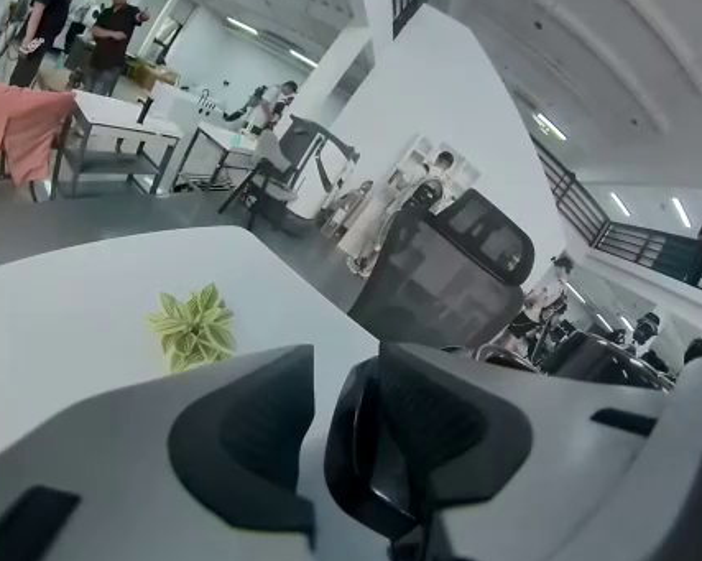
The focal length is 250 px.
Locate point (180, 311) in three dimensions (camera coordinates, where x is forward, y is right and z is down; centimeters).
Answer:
(21.8, -16.5, 3.7)

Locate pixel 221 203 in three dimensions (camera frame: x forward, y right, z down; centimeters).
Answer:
(206.5, -121.7, -67.8)

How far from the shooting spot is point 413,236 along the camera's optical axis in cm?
72.4

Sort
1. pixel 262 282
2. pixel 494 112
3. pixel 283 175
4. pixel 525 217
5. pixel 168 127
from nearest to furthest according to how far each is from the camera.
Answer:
pixel 262 282 < pixel 168 127 < pixel 283 175 < pixel 494 112 < pixel 525 217

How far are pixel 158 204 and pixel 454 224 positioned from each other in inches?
77.52

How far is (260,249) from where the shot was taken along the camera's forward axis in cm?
49.7

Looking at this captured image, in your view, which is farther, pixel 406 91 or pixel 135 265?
pixel 406 91

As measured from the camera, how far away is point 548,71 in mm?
3742

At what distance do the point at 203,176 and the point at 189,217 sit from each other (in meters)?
1.139

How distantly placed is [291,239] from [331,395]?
2.256 meters

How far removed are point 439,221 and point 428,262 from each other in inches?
5.10

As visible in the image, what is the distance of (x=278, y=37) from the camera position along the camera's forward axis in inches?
151.99

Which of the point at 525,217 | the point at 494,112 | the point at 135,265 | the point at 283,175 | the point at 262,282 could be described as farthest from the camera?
the point at 525,217

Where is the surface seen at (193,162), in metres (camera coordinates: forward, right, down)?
(2.640, -2.082, -1.456)

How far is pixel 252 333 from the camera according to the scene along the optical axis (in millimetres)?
344

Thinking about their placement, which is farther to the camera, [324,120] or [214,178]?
[324,120]

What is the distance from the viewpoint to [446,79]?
2632mm

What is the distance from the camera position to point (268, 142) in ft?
5.765

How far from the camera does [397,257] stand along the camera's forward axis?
738 millimetres

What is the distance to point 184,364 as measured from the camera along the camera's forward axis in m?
0.192

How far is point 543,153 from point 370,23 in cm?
453.8

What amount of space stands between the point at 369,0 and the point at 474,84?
1939mm
